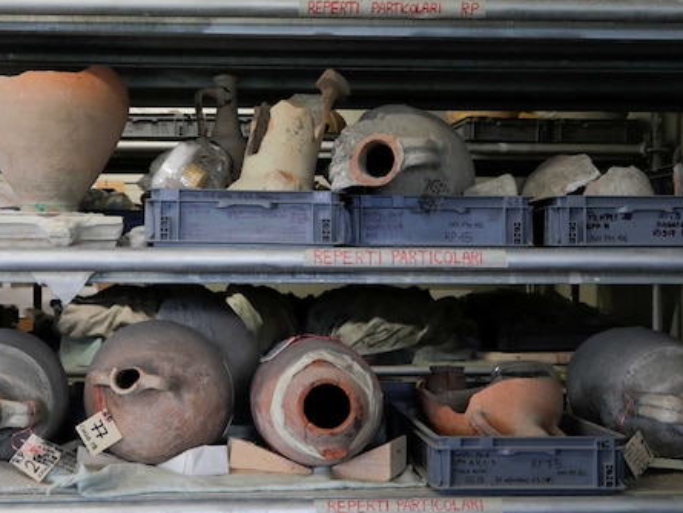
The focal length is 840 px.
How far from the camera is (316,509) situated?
2233mm

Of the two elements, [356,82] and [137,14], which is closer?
[137,14]

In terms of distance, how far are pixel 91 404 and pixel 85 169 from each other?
0.73 meters

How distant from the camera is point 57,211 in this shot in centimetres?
249

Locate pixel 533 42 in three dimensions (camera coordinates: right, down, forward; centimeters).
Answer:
(59, -66, 262)

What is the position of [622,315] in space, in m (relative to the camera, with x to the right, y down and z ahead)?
(2.04, 0.43, 6.18)

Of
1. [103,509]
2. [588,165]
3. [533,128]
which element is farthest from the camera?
[533,128]

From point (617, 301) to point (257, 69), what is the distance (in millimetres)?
4165

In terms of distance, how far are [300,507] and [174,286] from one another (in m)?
0.97

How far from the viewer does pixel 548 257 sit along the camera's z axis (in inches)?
92.5

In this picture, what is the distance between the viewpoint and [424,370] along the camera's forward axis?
3346 mm

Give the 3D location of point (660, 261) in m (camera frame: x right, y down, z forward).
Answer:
(0.88, 0.02, 2.36)

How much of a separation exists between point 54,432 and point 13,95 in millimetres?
1021

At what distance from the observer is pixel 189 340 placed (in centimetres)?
241

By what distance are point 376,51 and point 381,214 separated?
0.66m

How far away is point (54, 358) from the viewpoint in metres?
2.55

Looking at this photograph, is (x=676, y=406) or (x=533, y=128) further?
(x=533, y=128)

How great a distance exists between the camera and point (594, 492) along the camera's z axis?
2325mm

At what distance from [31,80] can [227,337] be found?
99 centimetres

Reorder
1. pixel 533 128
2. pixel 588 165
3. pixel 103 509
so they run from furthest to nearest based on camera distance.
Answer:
pixel 533 128 > pixel 588 165 > pixel 103 509

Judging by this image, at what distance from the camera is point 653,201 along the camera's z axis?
2.43 meters

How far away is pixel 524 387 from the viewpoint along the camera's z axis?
243 cm
